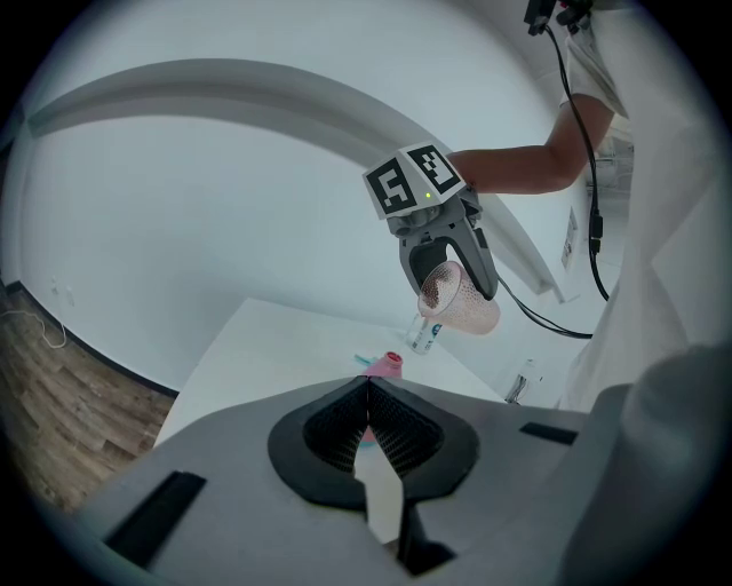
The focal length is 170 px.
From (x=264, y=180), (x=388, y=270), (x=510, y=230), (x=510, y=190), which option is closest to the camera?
(x=510, y=190)

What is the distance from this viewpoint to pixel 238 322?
0.372 meters

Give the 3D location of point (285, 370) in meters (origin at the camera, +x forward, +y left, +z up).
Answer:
(0.301, 0.155, -0.152)

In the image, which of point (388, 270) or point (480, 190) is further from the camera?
point (388, 270)

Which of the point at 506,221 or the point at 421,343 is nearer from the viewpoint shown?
the point at 421,343

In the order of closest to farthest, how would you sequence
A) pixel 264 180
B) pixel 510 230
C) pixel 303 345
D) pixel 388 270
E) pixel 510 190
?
pixel 510 190
pixel 303 345
pixel 264 180
pixel 388 270
pixel 510 230

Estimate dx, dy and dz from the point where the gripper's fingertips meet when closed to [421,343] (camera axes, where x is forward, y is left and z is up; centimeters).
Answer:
(48.4, -19.7, -13.5)

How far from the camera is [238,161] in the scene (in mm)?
427

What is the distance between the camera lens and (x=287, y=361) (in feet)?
1.071

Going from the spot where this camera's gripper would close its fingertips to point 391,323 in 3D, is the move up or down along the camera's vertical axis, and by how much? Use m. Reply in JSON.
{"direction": "down", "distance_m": 0.094}

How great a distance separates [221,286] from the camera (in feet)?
1.730

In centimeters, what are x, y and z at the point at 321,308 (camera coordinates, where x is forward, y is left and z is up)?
(66.8, 17.0, -6.5)

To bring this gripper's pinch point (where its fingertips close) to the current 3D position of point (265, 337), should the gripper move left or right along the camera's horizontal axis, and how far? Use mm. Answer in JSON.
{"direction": "left", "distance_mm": 241}

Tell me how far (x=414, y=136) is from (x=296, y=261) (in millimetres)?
643

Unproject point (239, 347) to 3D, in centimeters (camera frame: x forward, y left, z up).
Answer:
(29.9, 25.7, -11.4)

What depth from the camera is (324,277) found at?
639mm

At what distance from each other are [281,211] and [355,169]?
0.306 m

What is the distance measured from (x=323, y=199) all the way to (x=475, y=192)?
515 millimetres

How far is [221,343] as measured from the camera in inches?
11.11

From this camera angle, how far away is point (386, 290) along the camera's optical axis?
0.736 metres

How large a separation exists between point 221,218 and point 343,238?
448mm

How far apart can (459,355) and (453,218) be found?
46.15 inches

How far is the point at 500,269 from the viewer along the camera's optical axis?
966mm

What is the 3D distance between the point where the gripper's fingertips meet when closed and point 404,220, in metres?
0.167

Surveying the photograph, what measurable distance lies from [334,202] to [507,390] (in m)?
2.793

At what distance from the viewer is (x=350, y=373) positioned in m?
0.363

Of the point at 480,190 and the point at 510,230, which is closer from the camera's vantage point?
the point at 480,190
